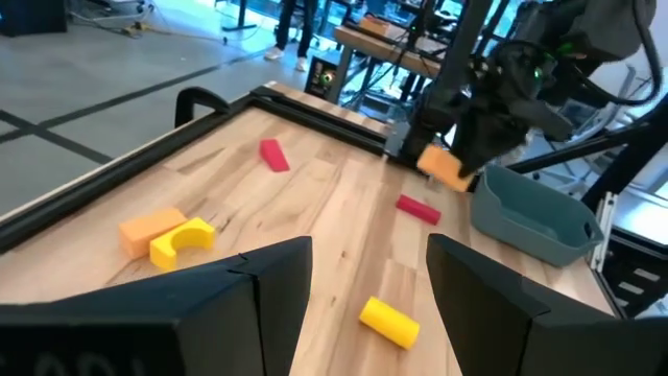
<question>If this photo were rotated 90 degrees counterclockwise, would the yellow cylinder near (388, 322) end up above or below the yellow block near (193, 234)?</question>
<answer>above</answer>
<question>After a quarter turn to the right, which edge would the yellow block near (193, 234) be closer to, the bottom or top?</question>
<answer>top</answer>
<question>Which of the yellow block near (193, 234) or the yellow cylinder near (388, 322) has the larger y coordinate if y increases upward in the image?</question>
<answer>the yellow block</answer>
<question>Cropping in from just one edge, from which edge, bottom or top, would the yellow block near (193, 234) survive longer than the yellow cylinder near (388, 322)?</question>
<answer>bottom</answer>
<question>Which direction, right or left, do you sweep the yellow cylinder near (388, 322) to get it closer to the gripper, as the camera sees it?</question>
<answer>left</answer>
